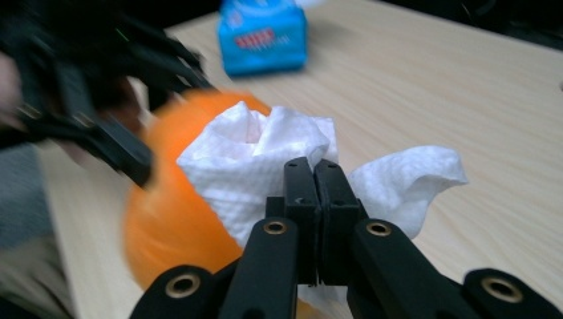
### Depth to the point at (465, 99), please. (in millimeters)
332

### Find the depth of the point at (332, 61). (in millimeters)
411

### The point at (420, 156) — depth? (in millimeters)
85

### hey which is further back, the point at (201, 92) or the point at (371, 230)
point at (201, 92)

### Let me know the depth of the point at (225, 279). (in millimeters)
62

